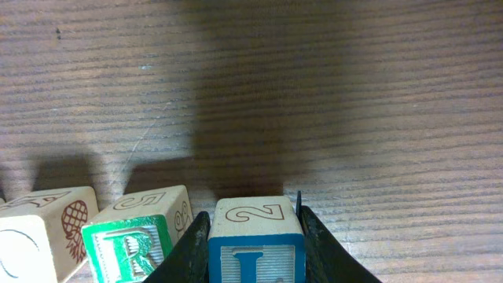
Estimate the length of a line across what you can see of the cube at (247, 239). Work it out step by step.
Actual size ~ 2.7 cm
Opposite edges: (208, 240), (302, 239)
Size in pixels = sqrt((302 - 208)**2 + (240 - 239)**2) = 94 px
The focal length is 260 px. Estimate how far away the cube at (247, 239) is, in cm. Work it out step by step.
Depth = focal length * actual size / size in pixels = 260 * 2.7 / 94 = 7.5 cm
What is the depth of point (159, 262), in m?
0.086
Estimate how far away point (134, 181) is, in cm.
11.2
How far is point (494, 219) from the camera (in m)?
0.117
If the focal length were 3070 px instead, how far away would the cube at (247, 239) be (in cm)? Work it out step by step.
Depth = focal length * actual size / size in pixels = 3070 * 2.7 / 94 = 88.2 cm
